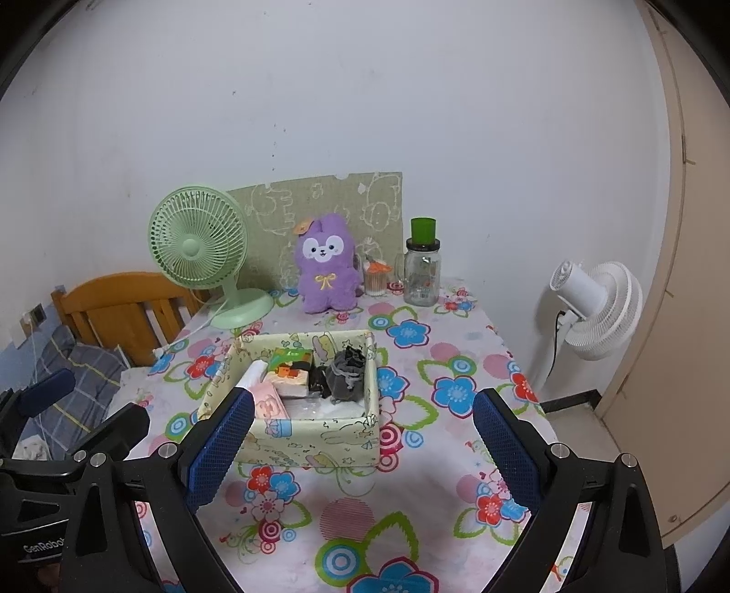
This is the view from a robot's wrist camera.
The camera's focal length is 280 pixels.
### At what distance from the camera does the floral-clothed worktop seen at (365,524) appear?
0.235 meters

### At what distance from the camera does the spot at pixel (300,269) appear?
0.615 meters

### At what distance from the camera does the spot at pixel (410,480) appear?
0.278 meters

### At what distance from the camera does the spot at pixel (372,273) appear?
0.633 meters

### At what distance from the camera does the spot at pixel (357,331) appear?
0.376 meters

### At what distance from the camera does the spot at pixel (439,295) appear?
0.647 meters

